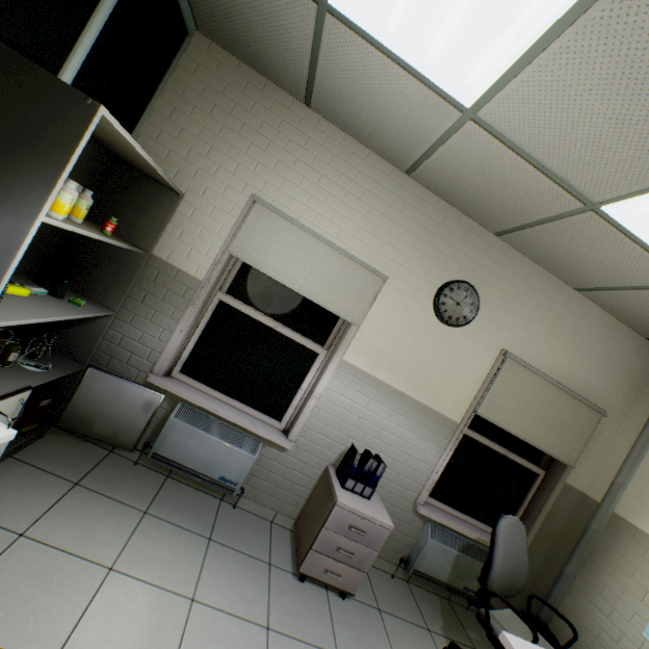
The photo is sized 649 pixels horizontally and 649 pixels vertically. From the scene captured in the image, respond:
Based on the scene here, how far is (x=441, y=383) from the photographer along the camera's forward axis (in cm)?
315

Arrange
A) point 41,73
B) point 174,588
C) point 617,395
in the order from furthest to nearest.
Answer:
point 617,395, point 174,588, point 41,73

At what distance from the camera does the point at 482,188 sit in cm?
254

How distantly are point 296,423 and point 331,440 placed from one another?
1.19 ft

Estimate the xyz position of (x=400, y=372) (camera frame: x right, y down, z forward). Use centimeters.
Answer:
(71, 45, 309)

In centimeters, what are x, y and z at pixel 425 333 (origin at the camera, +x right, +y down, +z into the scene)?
(94, 8, 309)

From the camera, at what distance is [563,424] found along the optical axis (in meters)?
3.31

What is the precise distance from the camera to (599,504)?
324cm

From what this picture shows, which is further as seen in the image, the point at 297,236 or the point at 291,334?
the point at 291,334

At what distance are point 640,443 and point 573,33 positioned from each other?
362 cm

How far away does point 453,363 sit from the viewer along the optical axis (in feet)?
10.3

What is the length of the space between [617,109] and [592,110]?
0.10 metres

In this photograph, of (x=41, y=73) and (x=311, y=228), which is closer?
(x=41, y=73)

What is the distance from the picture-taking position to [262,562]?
2515 mm

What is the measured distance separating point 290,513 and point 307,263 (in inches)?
89.2

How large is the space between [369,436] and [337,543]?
0.91m

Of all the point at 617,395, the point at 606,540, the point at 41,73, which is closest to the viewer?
the point at 41,73

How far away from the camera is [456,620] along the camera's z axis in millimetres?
3087

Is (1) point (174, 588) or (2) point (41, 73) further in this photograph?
(1) point (174, 588)

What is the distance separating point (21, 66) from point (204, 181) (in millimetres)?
1437

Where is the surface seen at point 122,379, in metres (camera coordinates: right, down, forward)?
(-1.59, 0.43, 2.63)

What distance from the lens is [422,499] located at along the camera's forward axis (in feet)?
10.5

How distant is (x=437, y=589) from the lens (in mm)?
3305
